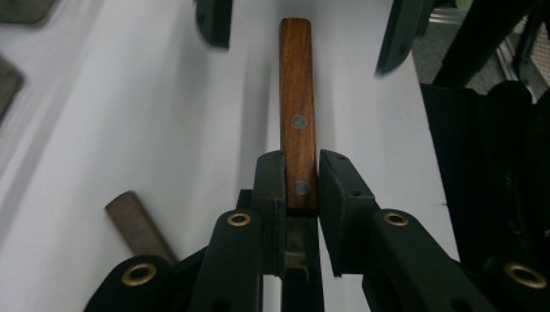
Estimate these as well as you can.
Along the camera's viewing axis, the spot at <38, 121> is 0.169 meters out.
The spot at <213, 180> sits 0.161 meters from the camera.
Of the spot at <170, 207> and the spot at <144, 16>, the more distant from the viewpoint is the spot at <144, 16>.
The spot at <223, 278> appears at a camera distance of 0.050 meters.
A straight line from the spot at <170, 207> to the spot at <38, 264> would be 0.067 meters long.
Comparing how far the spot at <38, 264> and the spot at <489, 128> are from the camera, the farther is the spot at <489, 128>.
